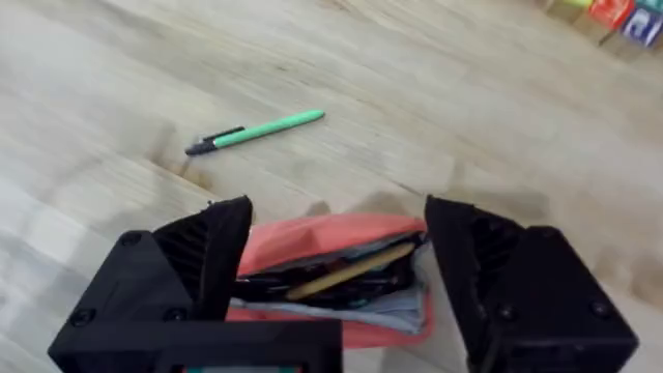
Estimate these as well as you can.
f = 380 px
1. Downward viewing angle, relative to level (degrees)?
82
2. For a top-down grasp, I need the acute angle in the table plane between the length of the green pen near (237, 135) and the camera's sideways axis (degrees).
15
